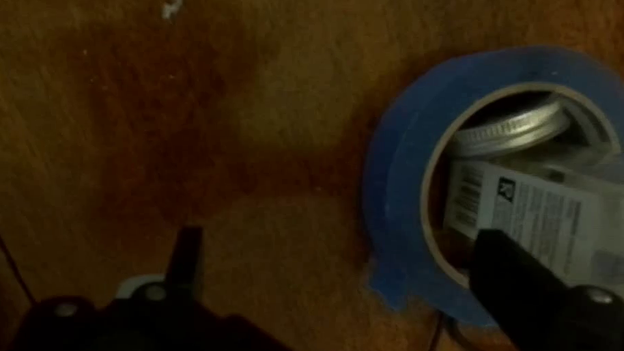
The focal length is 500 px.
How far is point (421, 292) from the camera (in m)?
0.19
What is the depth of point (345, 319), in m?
0.22
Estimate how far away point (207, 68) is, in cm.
18.3
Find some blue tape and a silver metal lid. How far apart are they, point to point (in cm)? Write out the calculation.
Blue tape: at (472, 76), depth ≈ 17.7 cm
Silver metal lid: at (515, 132), depth ≈ 17.1 cm
Gap in the image plane ≈ 2.4 cm
Depth gap = 17.7 − 17.1 = 0.6 cm
Straight-line distance = √(gap in the image plane² + depth gap²) = √(2.4² + 0.6²) = 2.5 cm
